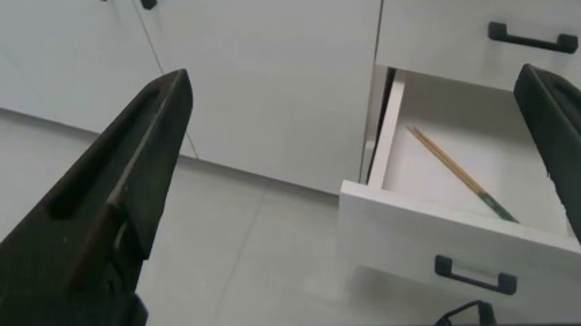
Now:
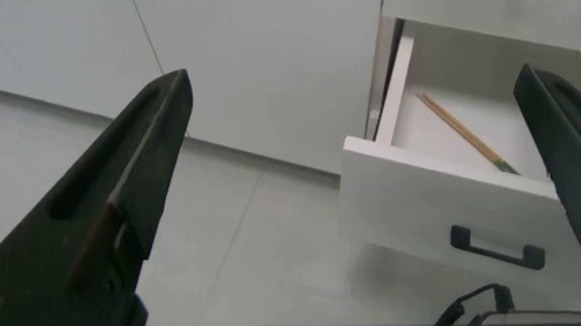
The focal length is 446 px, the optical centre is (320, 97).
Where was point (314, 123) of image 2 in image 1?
[315, 150]
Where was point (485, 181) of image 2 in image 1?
[465, 222]
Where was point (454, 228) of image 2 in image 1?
[438, 257]
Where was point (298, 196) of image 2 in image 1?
[299, 213]
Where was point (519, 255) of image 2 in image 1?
[494, 281]
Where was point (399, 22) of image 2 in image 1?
[391, 69]
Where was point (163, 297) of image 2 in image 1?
[175, 306]
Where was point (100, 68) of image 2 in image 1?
[116, 97]
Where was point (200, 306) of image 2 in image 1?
[209, 317]
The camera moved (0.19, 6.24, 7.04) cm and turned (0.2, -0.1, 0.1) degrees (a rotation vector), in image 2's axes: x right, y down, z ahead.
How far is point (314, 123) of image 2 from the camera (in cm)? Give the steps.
Match in image 1: (315, 150)
Lens distortion: small
With the camera's turn undone = (315, 150) rotated by (-0.2, 0.1, -0.1) degrees = (316, 152)
Parallax in y = 152 - 123 = 29 px
Pixels from centre = 152 - 97 = 55 px
Depth = (focal length · move down - pixels from centre · move ahead) / parallax = (446 · 6.24 - 55 · 7.04) / 29 = (2783.04 - 387.2) / 29 = 2395.84 / 29 = 82.6 cm
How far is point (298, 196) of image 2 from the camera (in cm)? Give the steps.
Match in image 1: (299, 213)
Lens distortion: small
With the camera's turn undone = (299, 213) rotated by (-0.2, 0.1, -0.1) degrees = (300, 215)
Parallax in y = 215 - 196 = 19 px
Pixels from centre = 215 - 97 = 118 px
Depth = (focal length · move down - pixels from centre · move ahead) / parallax = (446 · 6.24 - 118 · 7.04) / 19 = (2783.04 - 830.72) / 19 = 1952.32 / 19 = 102.8 cm
